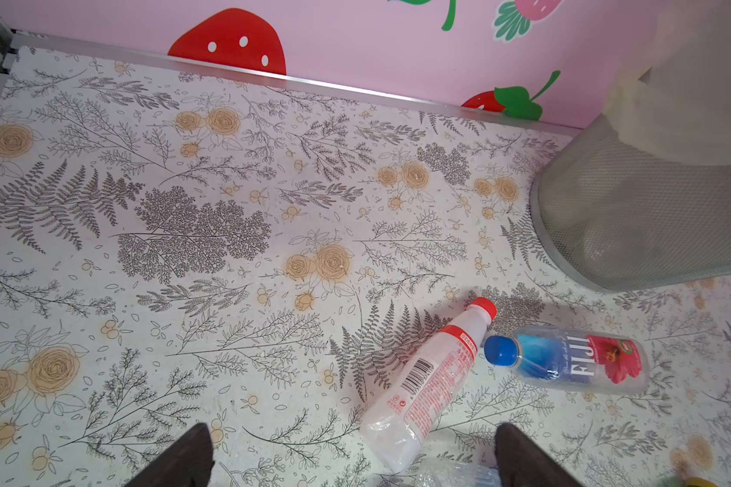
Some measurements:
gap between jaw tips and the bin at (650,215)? 37.3cm
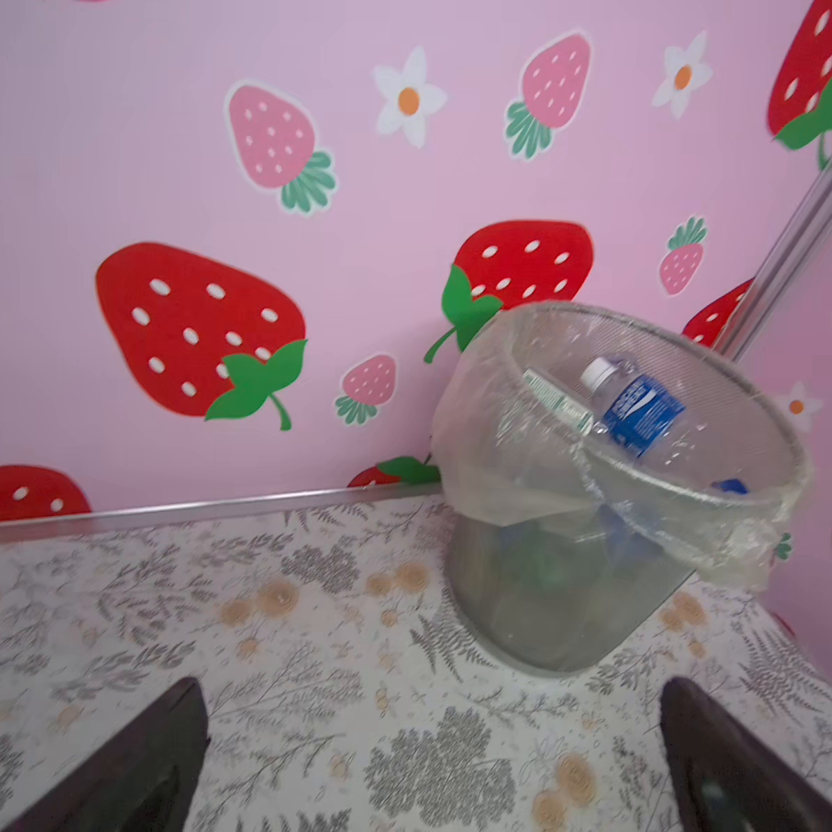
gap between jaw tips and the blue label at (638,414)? 38.1cm
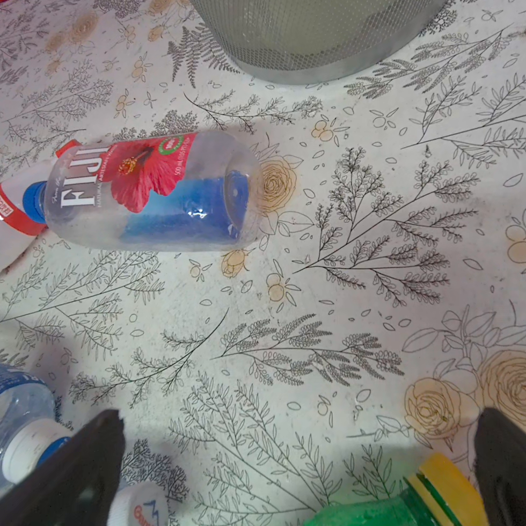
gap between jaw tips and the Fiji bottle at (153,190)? 15.1cm
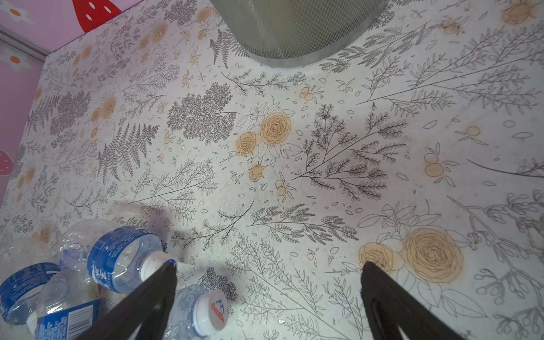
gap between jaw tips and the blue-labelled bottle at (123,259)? 19.5cm
